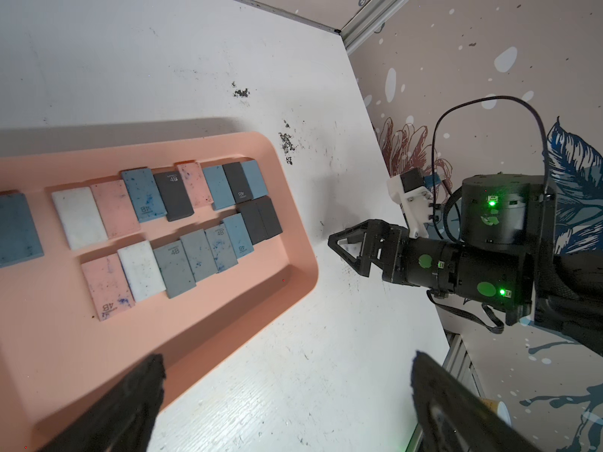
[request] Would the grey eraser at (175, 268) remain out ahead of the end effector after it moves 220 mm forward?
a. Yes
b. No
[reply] b
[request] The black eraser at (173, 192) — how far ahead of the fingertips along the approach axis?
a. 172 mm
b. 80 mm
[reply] a
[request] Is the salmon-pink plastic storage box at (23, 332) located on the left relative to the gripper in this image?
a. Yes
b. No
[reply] a
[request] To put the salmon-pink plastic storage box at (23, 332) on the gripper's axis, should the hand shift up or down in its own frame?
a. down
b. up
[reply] a
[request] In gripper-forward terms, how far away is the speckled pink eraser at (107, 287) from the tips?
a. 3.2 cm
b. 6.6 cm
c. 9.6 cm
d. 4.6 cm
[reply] c
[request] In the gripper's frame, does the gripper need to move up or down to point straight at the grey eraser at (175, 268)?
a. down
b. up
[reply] a
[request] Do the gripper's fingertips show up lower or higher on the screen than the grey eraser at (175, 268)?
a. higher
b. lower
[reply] b
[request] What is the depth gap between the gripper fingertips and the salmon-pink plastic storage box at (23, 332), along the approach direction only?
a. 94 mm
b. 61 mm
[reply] b
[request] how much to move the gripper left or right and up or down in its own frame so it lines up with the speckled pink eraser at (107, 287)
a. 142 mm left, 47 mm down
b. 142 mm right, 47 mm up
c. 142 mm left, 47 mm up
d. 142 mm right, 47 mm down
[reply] a
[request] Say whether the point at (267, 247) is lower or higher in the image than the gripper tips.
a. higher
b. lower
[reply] a
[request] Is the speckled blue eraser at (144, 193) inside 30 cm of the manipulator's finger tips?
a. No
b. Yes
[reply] b
